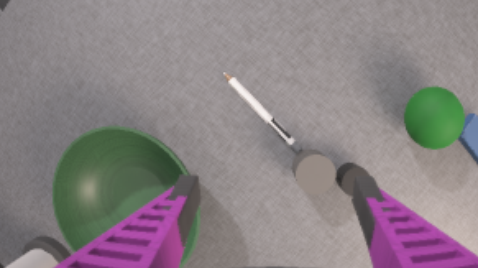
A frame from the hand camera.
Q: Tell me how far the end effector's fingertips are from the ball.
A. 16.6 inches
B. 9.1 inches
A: B
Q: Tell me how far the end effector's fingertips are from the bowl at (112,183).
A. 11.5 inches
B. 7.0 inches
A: A
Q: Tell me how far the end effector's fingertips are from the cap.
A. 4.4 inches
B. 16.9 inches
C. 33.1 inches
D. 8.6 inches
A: D
